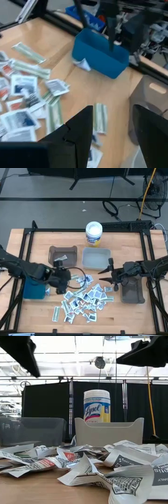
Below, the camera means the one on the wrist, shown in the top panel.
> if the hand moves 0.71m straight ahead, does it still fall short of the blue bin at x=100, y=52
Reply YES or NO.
NO
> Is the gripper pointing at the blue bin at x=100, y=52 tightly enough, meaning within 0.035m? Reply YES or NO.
YES
